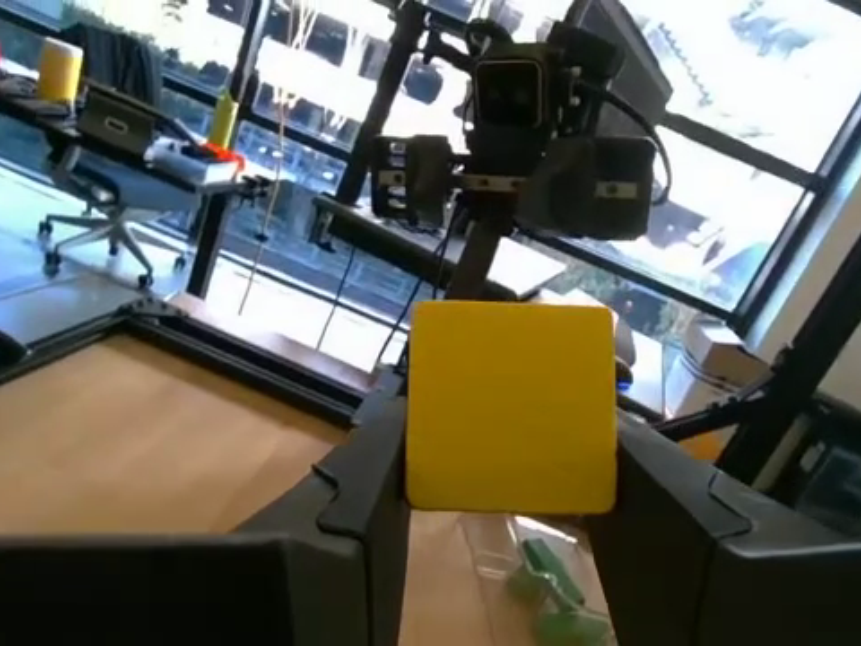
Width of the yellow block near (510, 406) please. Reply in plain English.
Just about 3.3 centimeters.
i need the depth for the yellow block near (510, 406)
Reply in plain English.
9.1 centimeters or so.
